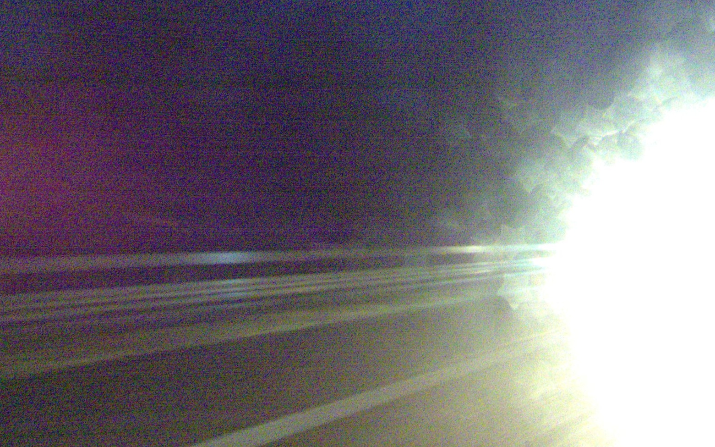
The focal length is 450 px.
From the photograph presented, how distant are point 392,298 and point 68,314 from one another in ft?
18.4

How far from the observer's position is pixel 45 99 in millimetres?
8689

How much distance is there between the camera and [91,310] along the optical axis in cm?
573

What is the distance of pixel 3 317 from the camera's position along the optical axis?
16.9ft

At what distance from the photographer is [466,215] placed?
1740 centimetres

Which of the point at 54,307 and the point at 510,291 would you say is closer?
the point at 54,307

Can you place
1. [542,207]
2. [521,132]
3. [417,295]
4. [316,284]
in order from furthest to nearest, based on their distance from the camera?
[542,207] > [521,132] > [417,295] > [316,284]

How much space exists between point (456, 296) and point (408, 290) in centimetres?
120

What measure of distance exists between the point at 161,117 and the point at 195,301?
7.30 metres

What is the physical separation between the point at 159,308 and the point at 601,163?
30.1 meters

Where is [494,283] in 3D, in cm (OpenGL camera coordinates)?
(369, -154, -1208)

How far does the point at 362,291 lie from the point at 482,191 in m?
13.6

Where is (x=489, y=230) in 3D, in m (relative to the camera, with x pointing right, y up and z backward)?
(5.54, -0.31, -18.88)

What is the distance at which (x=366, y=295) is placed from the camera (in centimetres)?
944

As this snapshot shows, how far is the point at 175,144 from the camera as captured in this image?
12.4 metres

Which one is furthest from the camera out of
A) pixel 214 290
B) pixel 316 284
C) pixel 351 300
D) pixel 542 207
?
pixel 542 207

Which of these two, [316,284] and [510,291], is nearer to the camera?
[316,284]

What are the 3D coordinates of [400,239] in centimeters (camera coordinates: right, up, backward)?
(148, -52, -1562)

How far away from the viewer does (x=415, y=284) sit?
400 inches

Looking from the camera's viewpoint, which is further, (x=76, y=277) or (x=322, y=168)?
(x=322, y=168)

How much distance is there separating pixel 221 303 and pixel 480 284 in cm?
647

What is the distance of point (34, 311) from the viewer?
17.5ft

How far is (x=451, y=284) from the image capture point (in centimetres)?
1142
